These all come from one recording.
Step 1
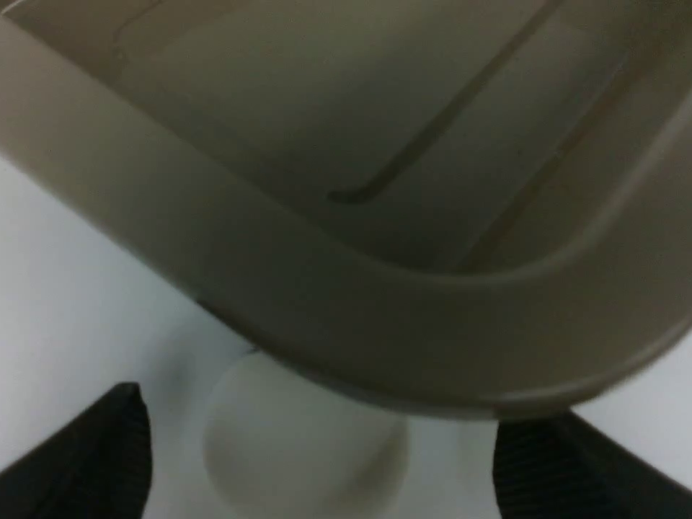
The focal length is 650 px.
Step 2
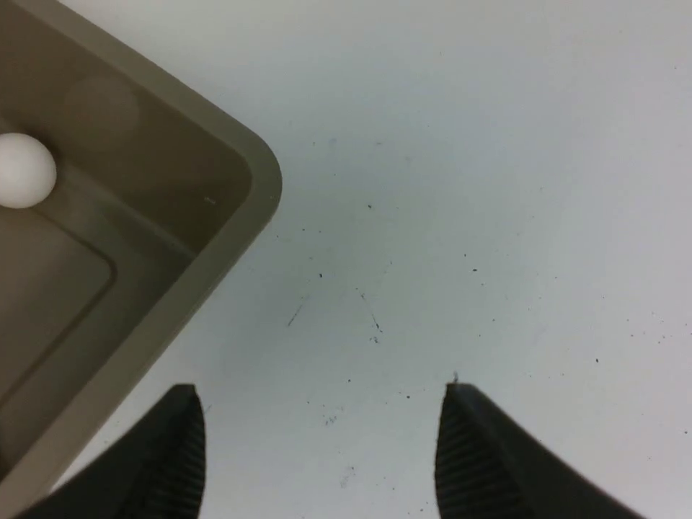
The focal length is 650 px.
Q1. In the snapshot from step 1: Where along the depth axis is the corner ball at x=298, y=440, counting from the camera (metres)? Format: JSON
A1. {"answer_m": 0.138}

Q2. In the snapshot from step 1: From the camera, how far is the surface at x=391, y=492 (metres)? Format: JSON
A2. {"answer_m": 0.142}

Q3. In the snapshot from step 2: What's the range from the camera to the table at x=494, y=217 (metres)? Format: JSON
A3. {"answer_m": 0.443}

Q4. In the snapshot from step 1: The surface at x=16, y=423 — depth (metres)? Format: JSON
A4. {"answer_m": 0.146}

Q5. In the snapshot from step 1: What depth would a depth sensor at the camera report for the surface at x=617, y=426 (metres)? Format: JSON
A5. {"answer_m": 0.155}

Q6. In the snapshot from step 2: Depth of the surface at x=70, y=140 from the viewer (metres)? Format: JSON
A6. {"answer_m": 0.367}

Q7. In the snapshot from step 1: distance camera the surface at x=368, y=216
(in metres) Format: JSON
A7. {"answer_m": 0.175}

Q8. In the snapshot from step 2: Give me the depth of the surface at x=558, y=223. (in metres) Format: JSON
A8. {"answer_m": 0.453}

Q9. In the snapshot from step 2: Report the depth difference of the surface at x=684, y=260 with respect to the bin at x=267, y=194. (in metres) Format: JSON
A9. {"answer_m": 0.162}

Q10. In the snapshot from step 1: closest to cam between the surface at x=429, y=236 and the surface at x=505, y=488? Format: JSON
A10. {"answer": "surface at x=505, y=488"}

